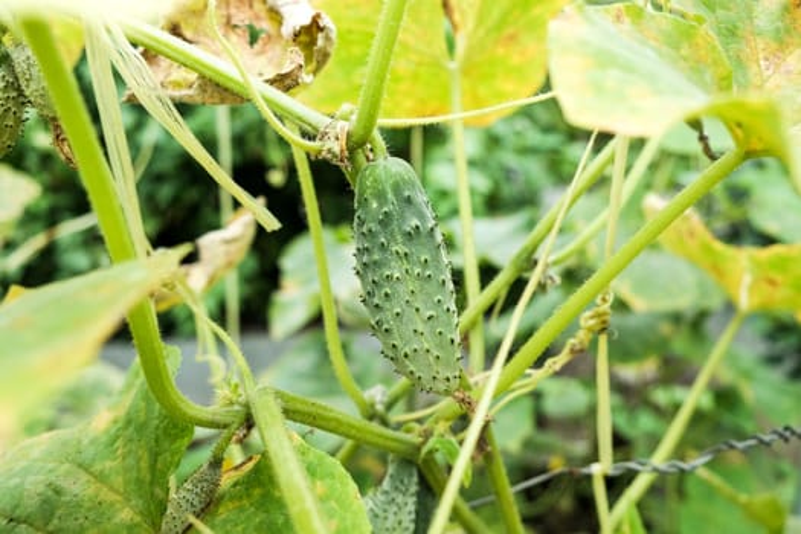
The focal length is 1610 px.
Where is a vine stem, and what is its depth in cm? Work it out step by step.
Pixel: (112, 223)
Opposite edges: (32, 19), (197, 424)
Apparent span = sqrt((197 - 32)**2 + (424 - 19)**2) = 437 px
Physical span ~ 14.7 cm
Distance = focal length * physical span / apparent span = 1610 * 14.7 / 437 = 54.2 cm
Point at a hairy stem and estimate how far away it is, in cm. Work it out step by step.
Pixel: (606, 276)
Opposite edges: (438, 417), (740, 148)
Apparent span = sqrt((740 - 438)**2 + (417 - 148)**2) = 404 px
Physical span ~ 16.8 cm
Distance = focal length * physical span / apparent span = 1610 * 16.8 / 404 = 67.0 cm
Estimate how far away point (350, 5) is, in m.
0.88
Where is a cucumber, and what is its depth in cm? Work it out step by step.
Pixel: (406, 276)
Opposite edges: (379, 160), (437, 392)
Apparent span = sqrt((437 - 379)**2 + (392 - 160)**2) = 239 px
Physical span ~ 9.7 cm
Distance = focal length * physical span / apparent span = 1610 * 9.7 / 239 = 65.3 cm
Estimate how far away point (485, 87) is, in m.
0.95
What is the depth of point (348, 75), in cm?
91.4
